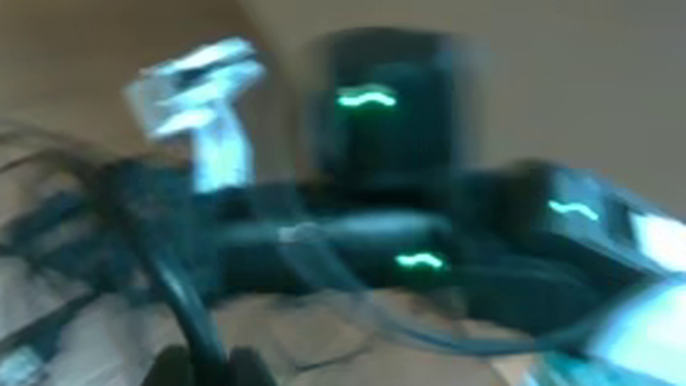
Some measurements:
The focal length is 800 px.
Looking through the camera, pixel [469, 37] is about 957mm away.
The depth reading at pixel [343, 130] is 352mm.
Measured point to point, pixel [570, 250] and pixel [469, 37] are 645mm apart.
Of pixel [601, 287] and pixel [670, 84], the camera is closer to pixel [601, 287].
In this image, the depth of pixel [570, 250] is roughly 349mm.
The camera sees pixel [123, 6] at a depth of 820mm.
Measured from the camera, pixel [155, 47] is 828mm away.
